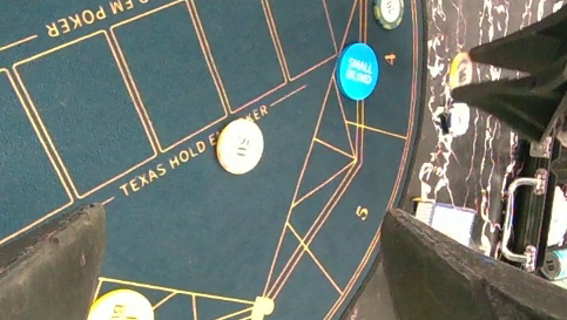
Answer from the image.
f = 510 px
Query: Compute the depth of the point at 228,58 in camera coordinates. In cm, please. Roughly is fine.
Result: Seen from the camera, the point at 228,58 lies at a depth of 37 cm.
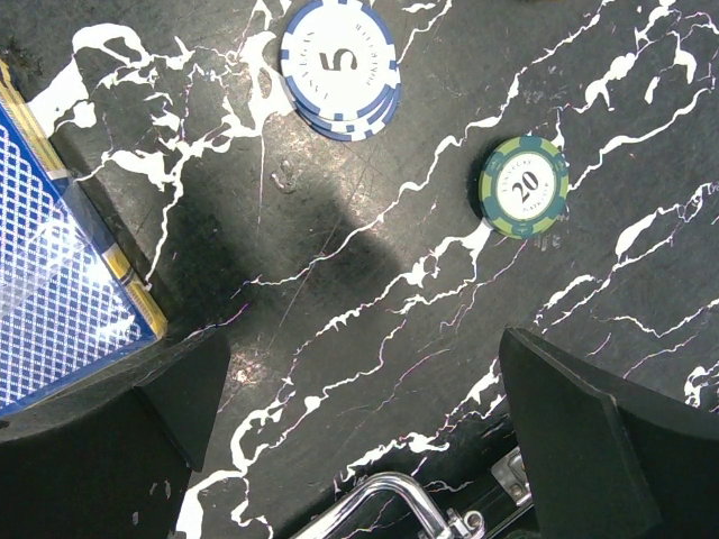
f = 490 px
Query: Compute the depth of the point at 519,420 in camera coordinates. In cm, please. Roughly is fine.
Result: Seen from the camera, the point at 519,420 lies at a depth of 13 cm.
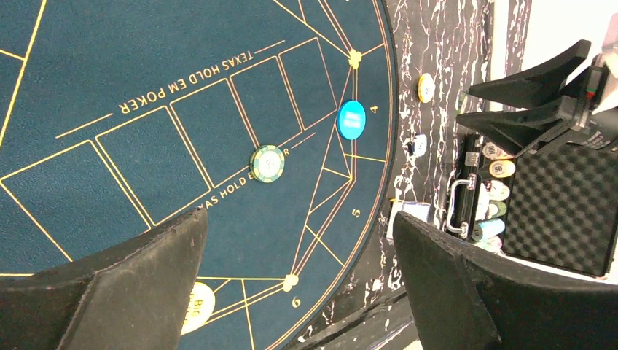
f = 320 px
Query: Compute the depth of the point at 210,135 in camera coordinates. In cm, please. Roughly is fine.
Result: Seen from the camera, the point at 210,135 lies at a depth of 30 cm.
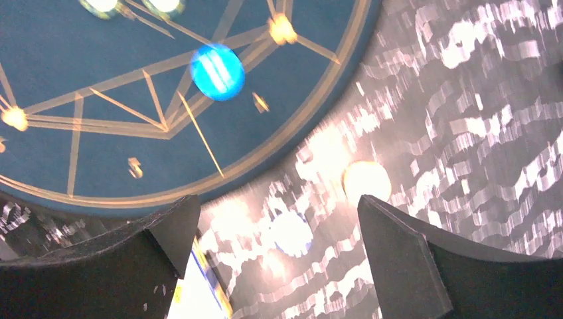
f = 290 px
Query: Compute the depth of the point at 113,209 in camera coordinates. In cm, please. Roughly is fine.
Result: Seen from the camera, the point at 113,209 lies at a depth of 31 cm.
